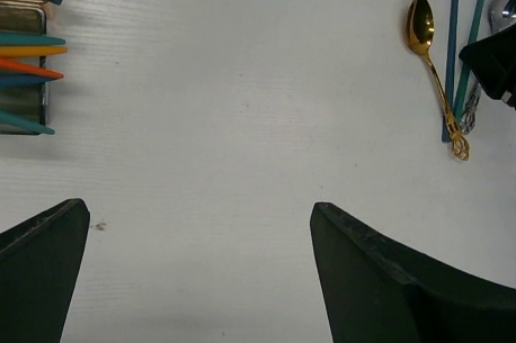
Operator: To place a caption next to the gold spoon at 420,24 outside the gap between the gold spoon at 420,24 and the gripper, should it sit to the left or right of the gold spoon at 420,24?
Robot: right
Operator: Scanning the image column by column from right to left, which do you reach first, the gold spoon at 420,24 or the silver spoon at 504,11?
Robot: the silver spoon
